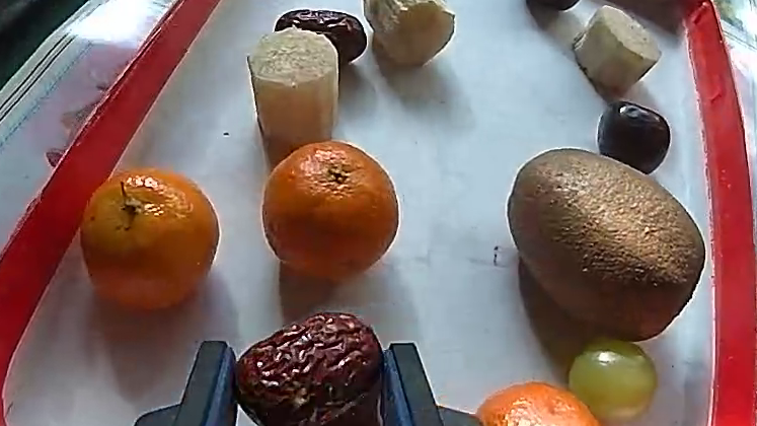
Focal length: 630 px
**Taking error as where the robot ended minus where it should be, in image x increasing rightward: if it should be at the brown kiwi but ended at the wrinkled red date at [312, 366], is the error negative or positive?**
negative

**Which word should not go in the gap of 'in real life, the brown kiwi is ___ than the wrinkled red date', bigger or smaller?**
smaller

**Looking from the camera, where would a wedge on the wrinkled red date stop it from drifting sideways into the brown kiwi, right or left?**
right

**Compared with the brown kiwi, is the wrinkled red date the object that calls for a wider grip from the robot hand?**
no

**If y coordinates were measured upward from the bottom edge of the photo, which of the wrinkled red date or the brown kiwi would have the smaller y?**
the wrinkled red date

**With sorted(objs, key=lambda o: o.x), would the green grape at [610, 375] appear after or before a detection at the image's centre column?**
after

